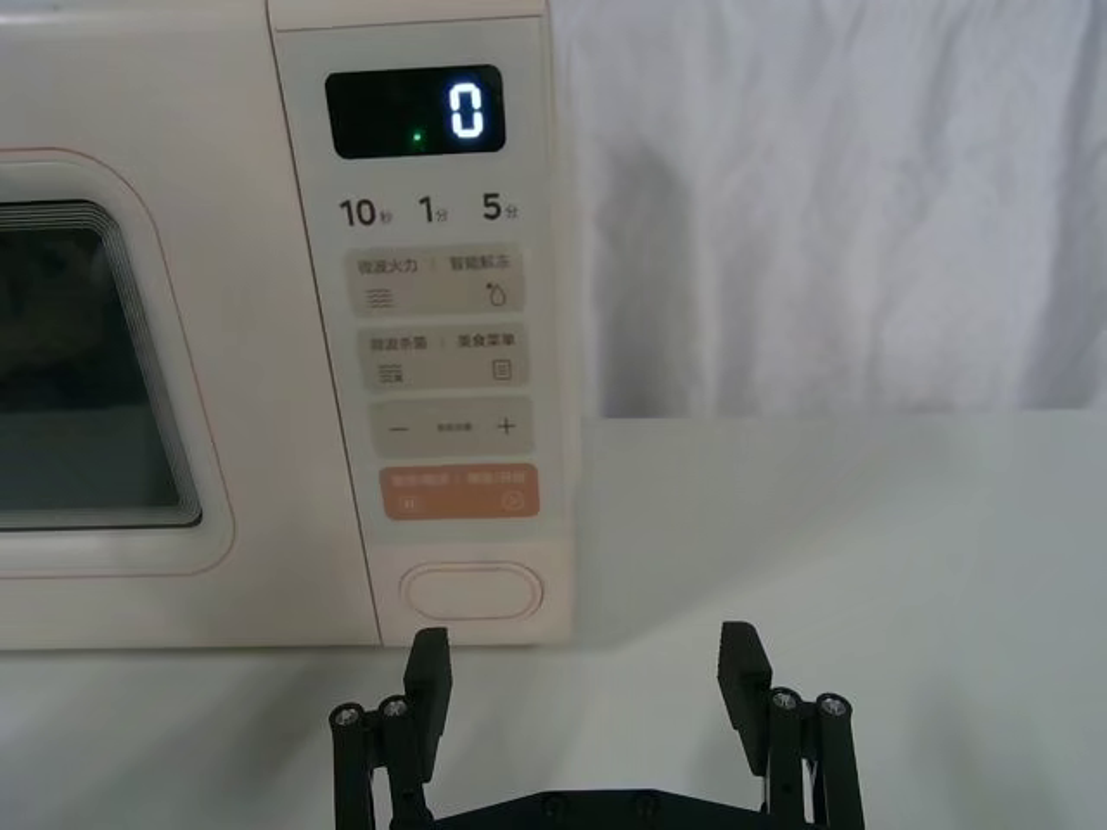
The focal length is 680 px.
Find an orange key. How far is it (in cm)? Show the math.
Position in the image: (459, 493)
Edge pixels: (381, 491), (538, 491)
Size in the image = 538 - 381 = 157 px
True size: about 5.9 cm
Depth = focal length * true size / size in the image = 680 * 5.9 / 157 = 25.6 cm
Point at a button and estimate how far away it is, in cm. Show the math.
Position in the image: (469, 590)
Edge pixels: (402, 592), (542, 592)
Size in the image = 542 - 402 = 140 px
True size: about 5.6 cm
Depth = focal length * true size / size in the image = 680 * 5.6 / 140 = 27.2 cm
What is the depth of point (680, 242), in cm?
54.4
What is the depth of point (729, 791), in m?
0.236
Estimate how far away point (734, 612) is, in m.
0.316
